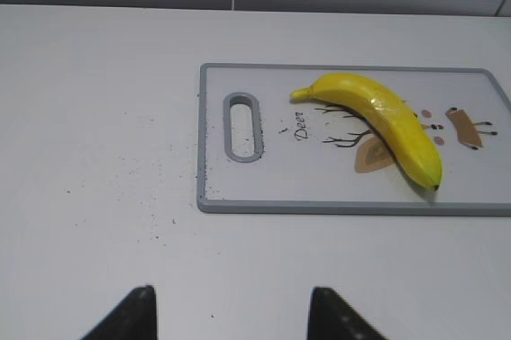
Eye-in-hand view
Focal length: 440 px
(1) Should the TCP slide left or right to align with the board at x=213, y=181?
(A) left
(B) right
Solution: (A) left
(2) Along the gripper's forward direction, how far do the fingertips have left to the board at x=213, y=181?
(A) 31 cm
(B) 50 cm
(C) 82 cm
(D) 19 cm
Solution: (A) 31 cm
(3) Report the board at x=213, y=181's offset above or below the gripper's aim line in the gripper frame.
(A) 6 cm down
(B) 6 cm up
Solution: (A) 6 cm down
